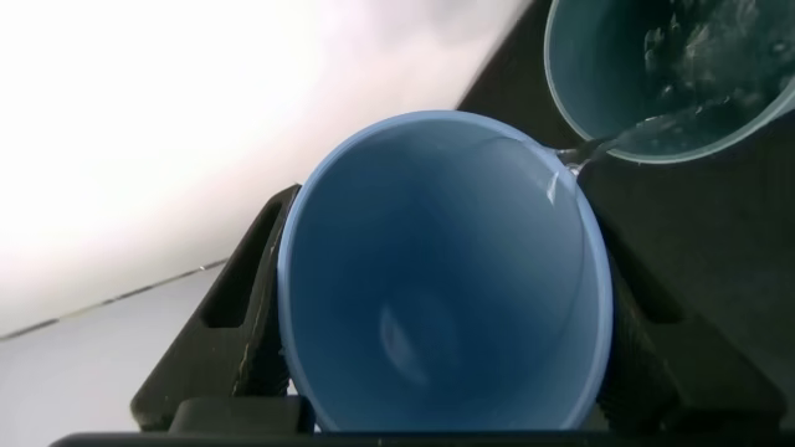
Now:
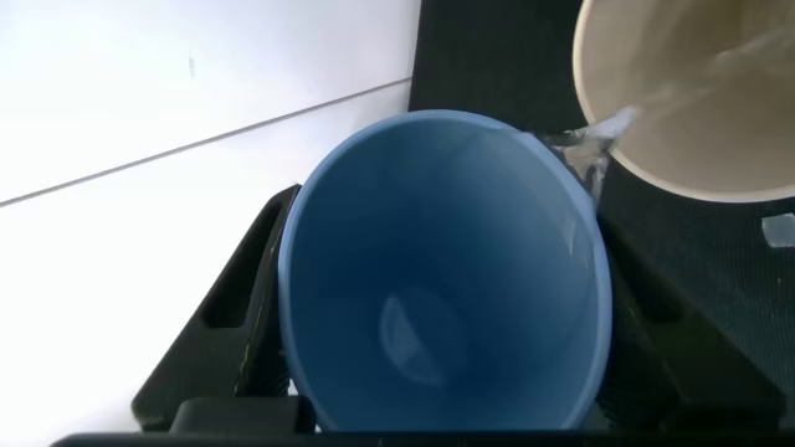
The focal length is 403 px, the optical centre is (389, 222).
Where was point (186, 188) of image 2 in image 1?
out of view
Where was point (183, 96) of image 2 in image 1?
out of view
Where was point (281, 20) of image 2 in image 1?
out of view
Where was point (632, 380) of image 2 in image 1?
on the gripper
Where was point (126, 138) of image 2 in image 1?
out of view
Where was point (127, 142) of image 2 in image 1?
out of view
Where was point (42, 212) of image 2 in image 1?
out of view
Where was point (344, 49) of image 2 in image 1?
out of view
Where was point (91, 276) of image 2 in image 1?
out of view
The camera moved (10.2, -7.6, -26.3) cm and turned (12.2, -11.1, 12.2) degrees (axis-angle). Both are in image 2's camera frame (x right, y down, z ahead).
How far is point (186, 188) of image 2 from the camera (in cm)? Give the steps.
Match in image 1: out of view, so can't triangulate
Depth ≈ 37.8 cm
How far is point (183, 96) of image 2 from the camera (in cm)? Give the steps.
Match in image 1: out of view, so can't triangulate
Depth ≈ 32.8 cm
